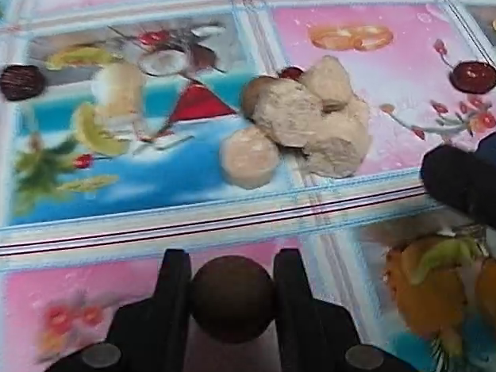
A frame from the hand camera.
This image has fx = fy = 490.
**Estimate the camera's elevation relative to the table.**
0.176 m.

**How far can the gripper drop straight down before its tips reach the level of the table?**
0.052 m.

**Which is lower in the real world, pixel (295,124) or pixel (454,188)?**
Pixel (295,124).

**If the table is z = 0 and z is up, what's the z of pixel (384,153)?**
0.000 m.

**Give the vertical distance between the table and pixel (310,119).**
0.026 m.

